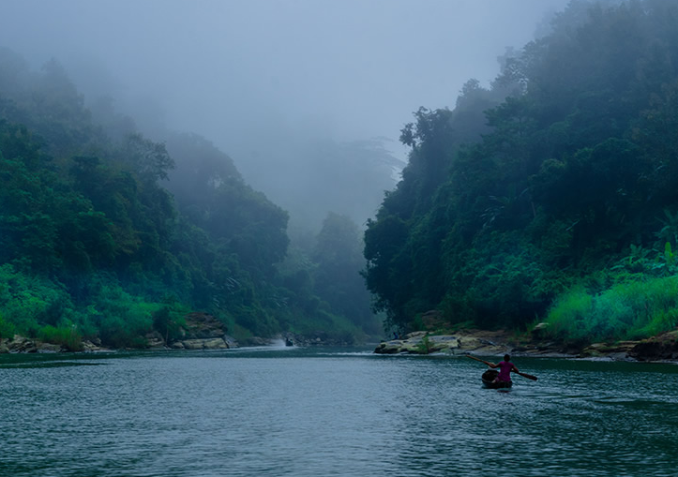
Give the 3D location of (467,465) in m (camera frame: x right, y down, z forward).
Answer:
(2.21, 3.88, 13.69)

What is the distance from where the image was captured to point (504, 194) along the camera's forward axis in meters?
74.3

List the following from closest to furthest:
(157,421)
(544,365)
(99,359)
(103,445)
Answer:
(103,445) → (157,421) → (544,365) → (99,359)

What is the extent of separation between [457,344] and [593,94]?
27782 millimetres

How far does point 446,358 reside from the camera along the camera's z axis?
170 feet

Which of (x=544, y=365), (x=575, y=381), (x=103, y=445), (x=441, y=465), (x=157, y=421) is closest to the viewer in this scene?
(x=441, y=465)

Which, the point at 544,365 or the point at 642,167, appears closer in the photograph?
the point at 544,365

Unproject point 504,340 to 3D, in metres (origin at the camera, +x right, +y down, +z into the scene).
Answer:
(12.48, 7.67, 59.60)

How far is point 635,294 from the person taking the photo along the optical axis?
4763 cm

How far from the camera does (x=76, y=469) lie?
13.7 metres

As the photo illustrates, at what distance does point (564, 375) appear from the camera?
33.1 meters

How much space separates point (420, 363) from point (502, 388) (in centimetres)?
1940

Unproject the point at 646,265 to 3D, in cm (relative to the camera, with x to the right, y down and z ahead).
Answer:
(2049, 181, 5237)

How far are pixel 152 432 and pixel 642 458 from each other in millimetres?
10369

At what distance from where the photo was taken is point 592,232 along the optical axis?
62594mm

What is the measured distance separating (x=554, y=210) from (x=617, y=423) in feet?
159

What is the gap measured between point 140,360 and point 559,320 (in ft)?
91.9

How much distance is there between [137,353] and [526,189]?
119ft

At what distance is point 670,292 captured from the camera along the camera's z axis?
4449 centimetres

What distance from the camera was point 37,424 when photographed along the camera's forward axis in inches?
751

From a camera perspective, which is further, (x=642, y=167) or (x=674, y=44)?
(x=674, y=44)

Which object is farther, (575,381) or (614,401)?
(575,381)

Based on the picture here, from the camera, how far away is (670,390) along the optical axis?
81.2 feet
